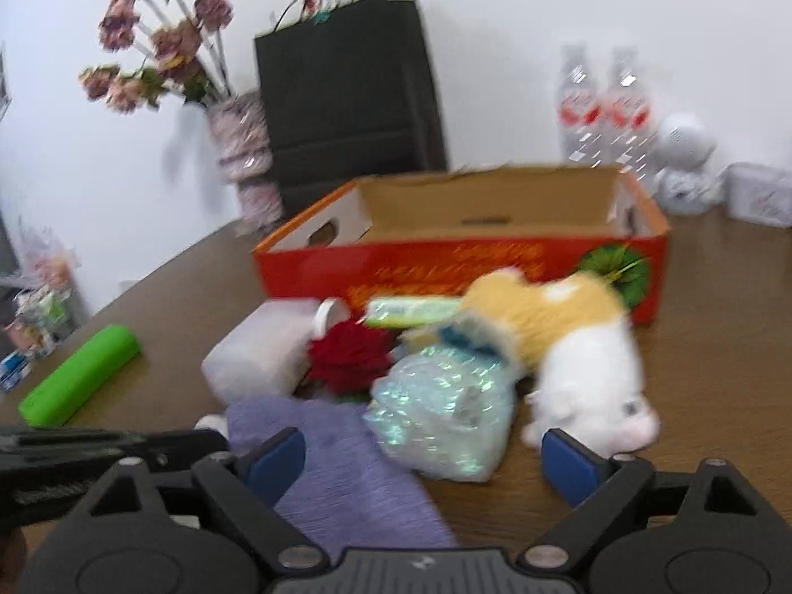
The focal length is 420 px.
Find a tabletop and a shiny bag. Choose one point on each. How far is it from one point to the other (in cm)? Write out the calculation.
Tabletop: pixel (763, 378), depth ~ 20.6 cm
Shiny bag: pixel (441, 413), depth ~ 18.7 cm
Difference in the image plane ~ 21.5 cm
Depth difference = 20.6 - 18.7 = 1.9 cm
Total distance = sqrt(difference in the image plane**2 + depth difference**2) = sqrt(21.5**2 + 1.9**2) = 21.6 cm
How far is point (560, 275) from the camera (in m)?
0.271
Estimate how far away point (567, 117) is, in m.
0.472
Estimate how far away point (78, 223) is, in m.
1.154
